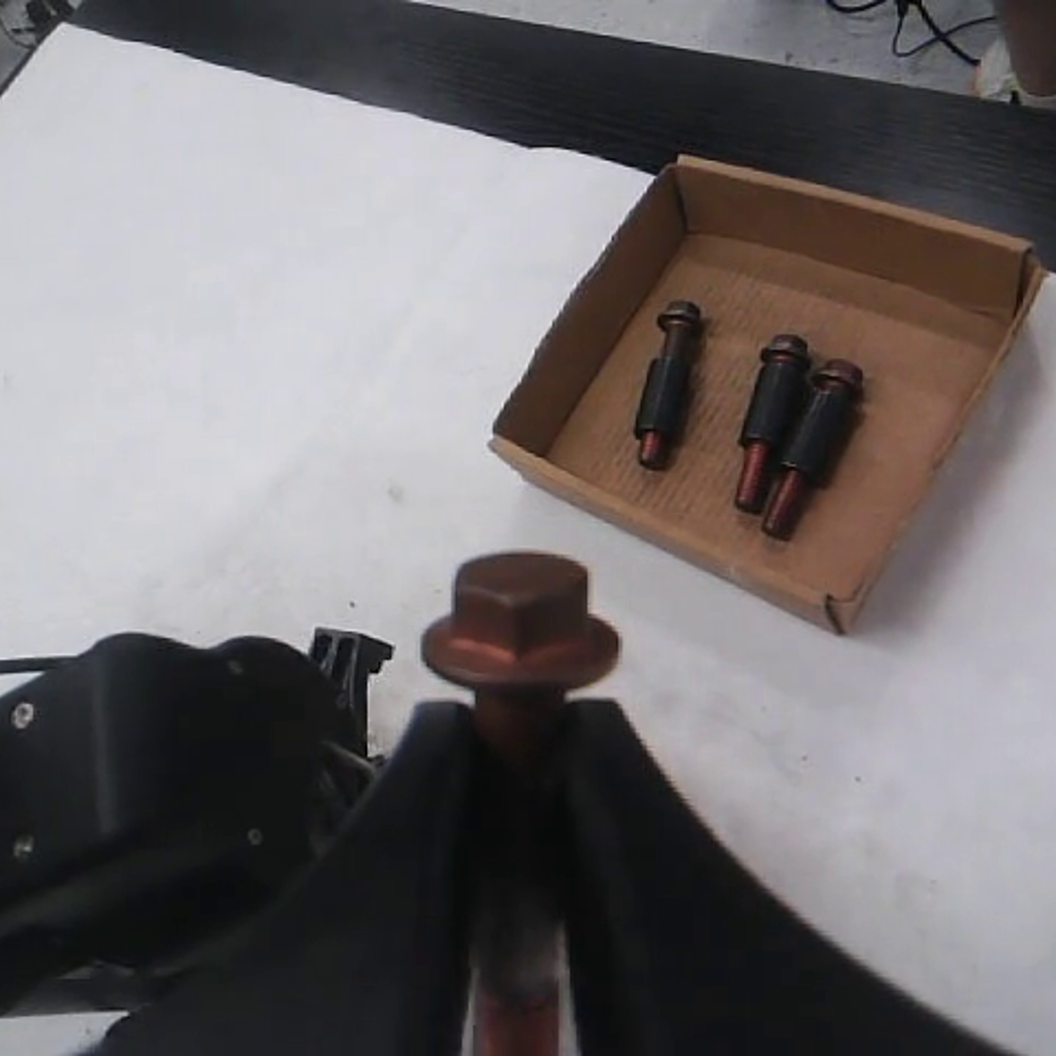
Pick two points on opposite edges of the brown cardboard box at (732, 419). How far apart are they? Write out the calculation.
True size ≈ 15.7 cm
Edges: (660, 546), (860, 196)
Size in the image = √((860 - 660)² + (546 - 196)²) = 403 px
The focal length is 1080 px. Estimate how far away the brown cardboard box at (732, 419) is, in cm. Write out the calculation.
Depth = focal length × true size / size in the image = 1080 × 15.7 / 403 = 42.1 cm
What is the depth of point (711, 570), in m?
0.41
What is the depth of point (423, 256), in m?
0.54
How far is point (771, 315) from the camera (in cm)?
45.7
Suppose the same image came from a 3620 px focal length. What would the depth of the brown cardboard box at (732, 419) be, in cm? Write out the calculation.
Depth = focal length × true size / size in the image = 3620 × 15.7 / 403 = 141.0 cm
